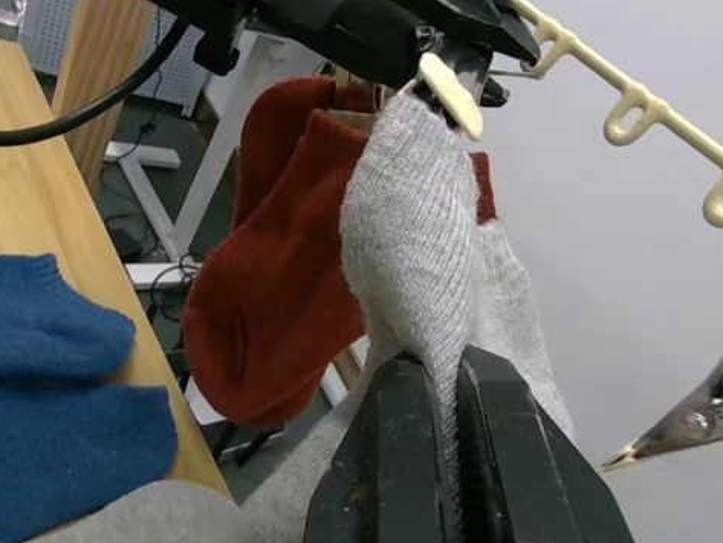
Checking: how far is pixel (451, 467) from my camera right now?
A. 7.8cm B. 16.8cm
A
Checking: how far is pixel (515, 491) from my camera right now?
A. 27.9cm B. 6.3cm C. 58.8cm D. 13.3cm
B
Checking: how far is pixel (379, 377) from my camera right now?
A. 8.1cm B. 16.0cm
A
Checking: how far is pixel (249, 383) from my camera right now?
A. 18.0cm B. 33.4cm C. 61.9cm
B
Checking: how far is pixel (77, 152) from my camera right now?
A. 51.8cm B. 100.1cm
A
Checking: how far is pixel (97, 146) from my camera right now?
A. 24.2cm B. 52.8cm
B
